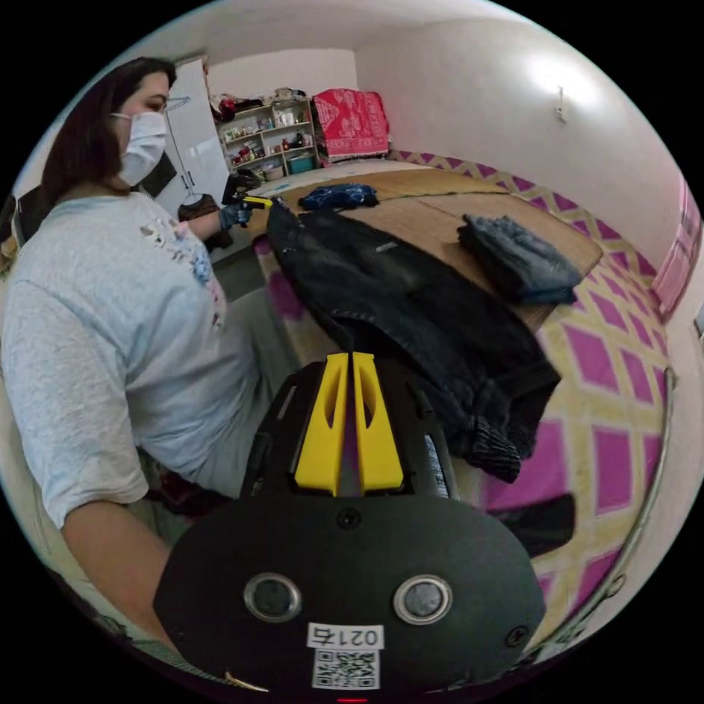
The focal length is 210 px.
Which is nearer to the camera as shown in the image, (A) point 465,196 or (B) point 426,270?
(B) point 426,270

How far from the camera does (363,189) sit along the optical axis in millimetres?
897

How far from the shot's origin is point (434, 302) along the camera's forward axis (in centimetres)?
43.8

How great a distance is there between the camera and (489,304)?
0.422 metres

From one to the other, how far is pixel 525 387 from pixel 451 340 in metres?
0.163

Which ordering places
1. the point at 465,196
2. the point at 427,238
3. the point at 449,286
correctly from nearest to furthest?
the point at 449,286, the point at 427,238, the point at 465,196

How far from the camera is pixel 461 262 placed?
550 millimetres

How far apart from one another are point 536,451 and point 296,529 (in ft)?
1.269

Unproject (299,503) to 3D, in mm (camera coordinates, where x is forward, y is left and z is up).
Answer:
(49, 15, -42)

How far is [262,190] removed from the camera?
1.729m

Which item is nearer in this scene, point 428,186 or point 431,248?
point 431,248

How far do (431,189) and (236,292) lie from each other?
205.3 centimetres

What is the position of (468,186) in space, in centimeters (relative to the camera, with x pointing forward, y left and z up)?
(120.1, -90.0, 130.1)

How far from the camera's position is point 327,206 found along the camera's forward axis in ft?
3.016

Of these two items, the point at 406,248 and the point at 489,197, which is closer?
the point at 406,248

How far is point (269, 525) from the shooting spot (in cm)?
4.2

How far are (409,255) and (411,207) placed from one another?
1.739 feet

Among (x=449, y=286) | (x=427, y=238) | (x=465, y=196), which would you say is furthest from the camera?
(x=465, y=196)

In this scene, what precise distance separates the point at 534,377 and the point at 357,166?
282.6 centimetres

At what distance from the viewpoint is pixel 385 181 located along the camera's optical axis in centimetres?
128.3

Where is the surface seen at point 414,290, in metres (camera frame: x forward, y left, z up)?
(0.471, -0.146, 0.144)

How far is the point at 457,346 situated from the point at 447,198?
1.149 meters

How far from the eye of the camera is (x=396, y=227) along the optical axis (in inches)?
28.41
